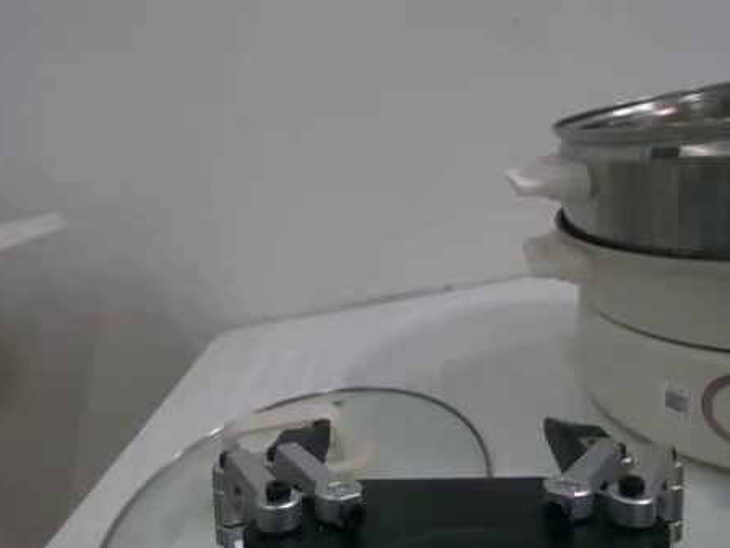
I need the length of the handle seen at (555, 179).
5.5 cm
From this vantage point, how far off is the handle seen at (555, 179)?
34.6 cm
